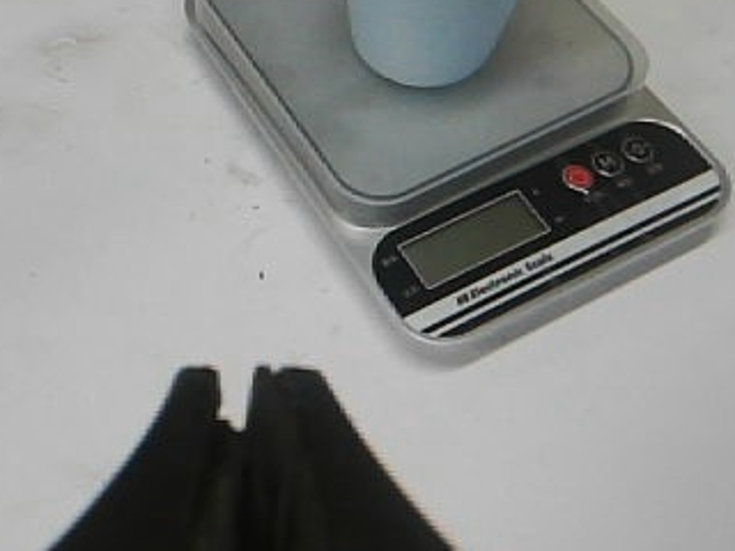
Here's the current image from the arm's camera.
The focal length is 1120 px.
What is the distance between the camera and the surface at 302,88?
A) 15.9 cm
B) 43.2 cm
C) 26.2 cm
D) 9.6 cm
B
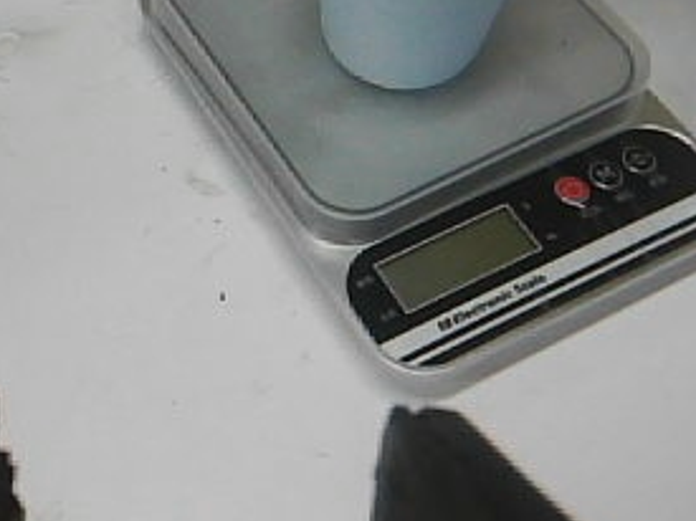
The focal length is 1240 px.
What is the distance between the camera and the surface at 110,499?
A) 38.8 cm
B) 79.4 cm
A
